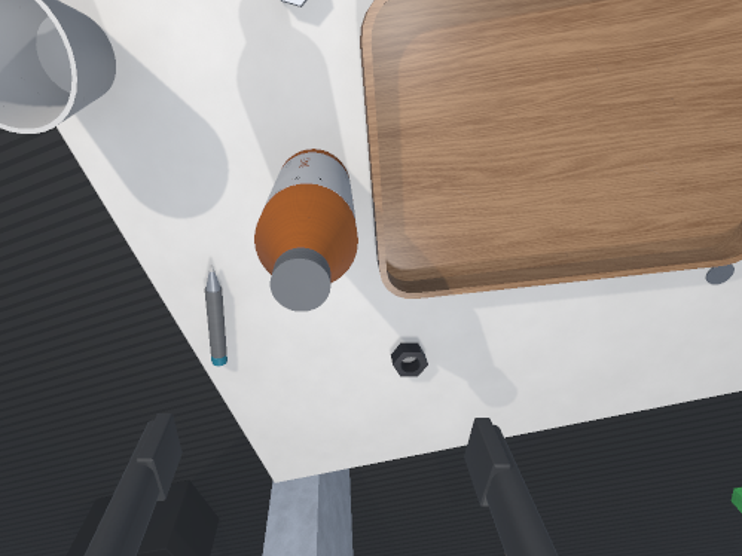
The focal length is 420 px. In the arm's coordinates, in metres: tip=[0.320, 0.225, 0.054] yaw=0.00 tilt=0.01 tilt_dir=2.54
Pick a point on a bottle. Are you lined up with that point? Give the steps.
Bottle: at (307, 229)
Spot straight below the gripper: (326, 289)
Offset right in the image ≈ -0.010 m
Offset up in the image ≈ 0.020 m
Image right, in the arm's axes = (cos(yaw), sin(yaw)) = (cos(0.00), sin(0.00)) = (1.000, 0.000)
Image up, in the arm's axes = (-sin(yaw), cos(yaw)) = (0.000, 1.000)
Move = offset right × image right + offset up × image up = -0.010 × (1.000, 0.000) + 0.020 × (0.000, 1.000) = (-0.010, 0.020) m
Target = tip + move = (0.320, 0.225) + (-0.010, 0.020) = (0.310, 0.245) m
Length of the move = √((-0.010)² + 0.020²) = 0.022 m
Lined up (within 0.02 m)? 0.022 ≥ 0.02, so no
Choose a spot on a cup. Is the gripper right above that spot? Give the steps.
Cup: at (14, 49)
Spot straight below the gripper: (326, 289)
Offset right in the image ≈ -0.220 m
Offset up in the image ≈ 0.102 m
Image right, in the arm's axes = (cos(yaw), sin(yaw)) = (cos(0.00), sin(0.00)) = (1.000, 0.000)
Image up, in the arm's axes = (-sin(yaw), cos(yaw)) = (0.000, 1.000)
Move = offset right × image right + offset up × image up = -0.220 × (1.000, 0.000) + 0.102 × (0.000, 1.000) = (-0.220, 0.102) m
Target = tip + move = (0.320, 0.225) + (-0.220, 0.102) = (0.100, 0.327) m
Length of the move = √((-0.220)² + 0.102²) = 0.242 m
Lined up (within 0.02 m)? 0.242 ≥ 0.02, so no
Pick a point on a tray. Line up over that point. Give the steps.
Tray: at (579, 115)
Spot straight below the gripper: (326, 289)
Offset right in the image ≈ 0.193 m
Offset up in the image ≈ 0.060 m
Image right, in the arm's axes = (cos(yaw), sin(yaw)) = (cos(0.00), sin(0.00)) = (1.000, 0.000)
Image up, in the arm's axes = (-sin(yaw), cos(yaw)) = (0.000, 1.000)
Move = offset right × image right + offset up × image up = 0.193 × (1.000, 0.000) + 0.060 × (0.000, 1.000) = (0.193, 0.060) m
Target = tip + move = (0.320, 0.225) + (0.193, 0.060) = (0.513, 0.285) m
Length of the move = √(0.193² + 0.060²) = 0.202 m
Lined up before the move (within 0.02 m)? 0.202 ≥ 0.02, so no
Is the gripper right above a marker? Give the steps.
Marker: at (216, 318)
Spot straight below the gripper: (326, 289)
Offset right in the image ≈ -0.109 m
Offset up in the image ≈ -0.125 m
Image right, in the arm's axes = (cos(yaw), sin(yaw)) = (cos(0.00), sin(0.00)) = (1.000, 0.000)
Image up, in the arm's axes = (-sin(yaw), cos(yaw)) = (0.000, 1.000)
Move = offset right × image right + offset up × image up = -0.109 × (1.000, 0.000) + (-0.125) × (0.000, 1.000) = (-0.109, -0.125) m
Target = tip + move = (0.320, 0.225) + (-0.109, -0.125) = (0.211, 0.100) m
Length of the move = √((-0.109)² + (-0.125)²) = 0.166 m
Lined up (within 0.02 m)? 0.166 ≥ 0.02, so no
